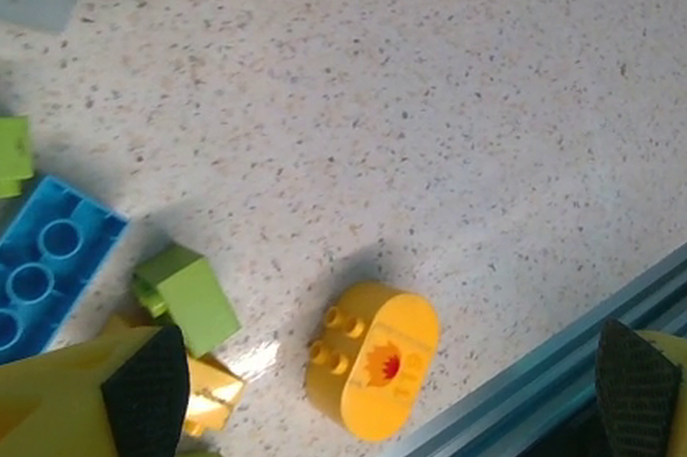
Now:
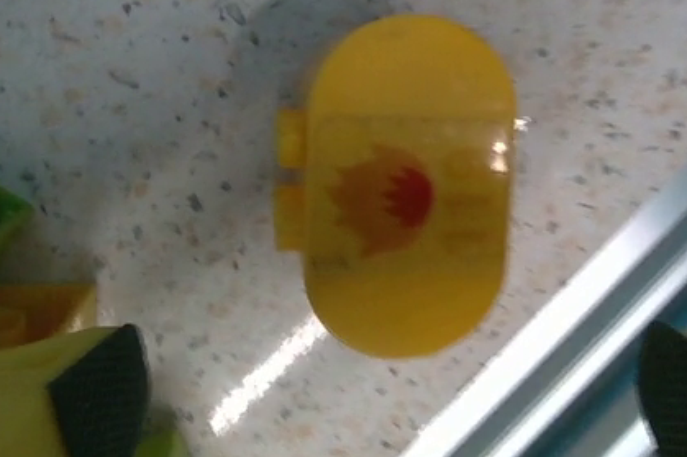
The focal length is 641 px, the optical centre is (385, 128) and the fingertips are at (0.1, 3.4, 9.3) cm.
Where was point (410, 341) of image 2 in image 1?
[368, 431]
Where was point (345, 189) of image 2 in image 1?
[373, 355]
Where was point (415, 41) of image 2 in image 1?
[417, 305]
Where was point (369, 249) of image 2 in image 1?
[370, 383]
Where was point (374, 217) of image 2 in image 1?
[378, 370]
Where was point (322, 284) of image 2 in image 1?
[349, 392]
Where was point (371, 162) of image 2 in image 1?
[385, 347]
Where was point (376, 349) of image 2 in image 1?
[355, 430]
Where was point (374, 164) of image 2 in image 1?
[386, 348]
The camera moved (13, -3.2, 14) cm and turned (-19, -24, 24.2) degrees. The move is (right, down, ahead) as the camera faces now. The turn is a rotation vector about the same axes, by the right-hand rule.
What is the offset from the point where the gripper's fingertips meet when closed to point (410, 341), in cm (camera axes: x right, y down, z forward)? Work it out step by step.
Same point in image 1: (368, 431)
Lens distortion: small
Corrected for the turn = (368, 431) rotated by (19, 24, -24.2) degrees = (721, 144)
Disparity in x = 721 - 410 = 311 px
Pixels from centre = 721 - 385 = 336 px
Depth = (focal length · move right - pixels from centre · move ahead) / disparity = (641 · 13 - 336 · 14) / 311 = (8333 - 4704) / 311 = 3629 / 311 = 11.7 cm
Right of the camera = (x - centre x) · depth / focal length = (410 - 385) · 11.7 / 641 = 0.5 cm
Down from the camera = (y - centre y) · depth / focal length = (341 - 128) · 11.7 / 641 = 3.9 cm
Offset = (right, down, depth) - fingertips = (0.5, 3.9, 11.7) - (0.1, 3.4, 9.3) = (0.4, 0.5, 2.4) cm
Between the fingers? no
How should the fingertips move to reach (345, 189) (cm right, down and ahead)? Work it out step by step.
Same point in image 1: (373, 355)
Lens distortion: small
Corrected for the turn = (373, 355) rotated by (19, 24, -24.2) degrees = (700, 74)
Disparity in x = 700 - 345 = 355 px
Pixels from centre = 700 - 385 = 315 px
Depth = (focal length · move right - pixels from centre · move ahead) / disparity = (641 · 13 - 315 · 14) / 355 = (8333 - 4410) / 355 = 3923 / 355 = 11.1 cm
Right of the camera = (x - centre x) · depth / focal length = (345 - 385) · 11.1 / 641 = -0.7 cm
Down from the camera = (y - centre y) · depth / focal length = (189 - 128) · 11.1 / 641 = 1.1 cm
Offset = (right, down, depth) - fingertips = (-0.7, 1.1, 11.1) - (0.1, 3.4, 9.3) = (-0.8, -2.3, 1.8) cm
Between the fingers? no
